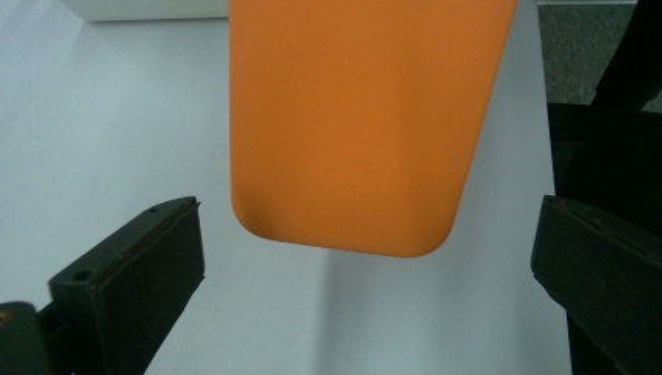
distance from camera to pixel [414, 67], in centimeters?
About 9.3 centimeters

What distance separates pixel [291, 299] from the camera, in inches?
About 7.1 inches

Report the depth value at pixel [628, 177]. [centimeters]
About 23.7 centimeters

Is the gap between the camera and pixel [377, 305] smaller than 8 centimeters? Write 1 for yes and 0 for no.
0

